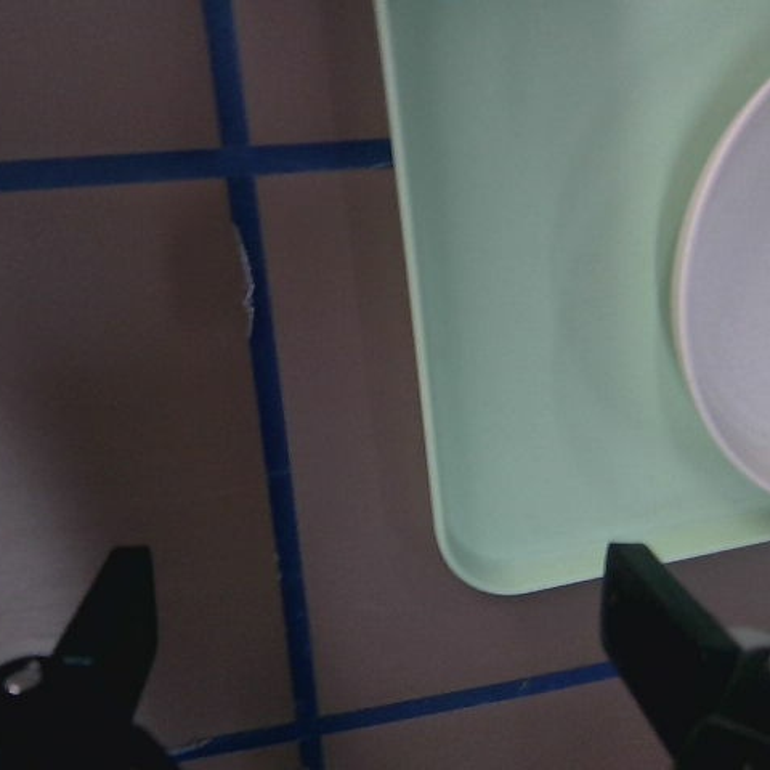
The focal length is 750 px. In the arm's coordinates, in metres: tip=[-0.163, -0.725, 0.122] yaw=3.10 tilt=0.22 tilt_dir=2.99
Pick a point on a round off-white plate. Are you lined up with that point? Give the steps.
Round off-white plate: pixel (749, 249)
Spot straight below the gripper: (285, 408)
Gap right in the picture ≈ 0.186 m
Gap up in the picture ≈ 0.055 m
Picture right, in the arm's axes = (cos(yaw), sin(yaw)) = (cos(3.10), sin(3.10)) = (-0.999, 0.042)
Picture up, in the arm's axes = (-sin(yaw), cos(yaw)) = (-0.042, -0.999)
Move = gap right × picture right + gap up × picture up = 0.186 × (-0.999, 0.042) + 0.055 × (-0.042, -0.999) = (-0.188, -0.047) m
New position = tip + move = (-0.163, -0.725) + (-0.188, -0.047) = (-0.351, -0.772) m
Distance to move = √((-0.188)² + (-0.047)²) = 0.194 m
Lined up (within 0.02 m)? 0.194 ≥ 0.02, so no
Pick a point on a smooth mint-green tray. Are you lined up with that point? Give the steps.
Smooth mint-green tray: pixel (557, 124)
Spot straight below the gripper: (285, 408)
Gap right in the picture ≈ 0.102 m
Gap up in the picture ≈ 0.102 m
Picture right, in the arm's axes = (cos(yaw), sin(yaw)) = (cos(3.10), sin(3.10)) = (-0.999, 0.042)
Picture up, in the arm's axes = (-sin(yaw), cos(yaw)) = (-0.042, -0.999)
Move = gap right × picture right + gap up × picture up = 0.102 × (-0.999, 0.042) + 0.102 × (-0.042, -0.999) = (-0.106, -0.098) m
New position = tip + move = (-0.163, -0.725) + (-0.106, -0.098) = (-0.269, -0.823) m
Distance to move = √((-0.106)² + (-0.098)²) = 0.144 m
Lined up (within 0.02 m)? 0.144 ≥ 0.02, so no
